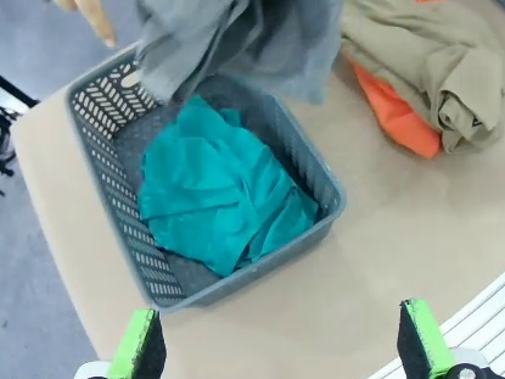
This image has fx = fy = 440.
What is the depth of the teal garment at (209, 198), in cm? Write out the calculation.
True size: about 18.4 cm
Edge pixels: (157, 244), (268, 147)
Size in the image = sqrt((268 - 157)^2 + (244 - 147)^2) = 147 px
Distance = focal length * true size / size in the image = 440 * 18.4 / 147 = 55.1 cm
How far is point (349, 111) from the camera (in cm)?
59.3
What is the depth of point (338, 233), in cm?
53.7
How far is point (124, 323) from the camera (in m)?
0.525
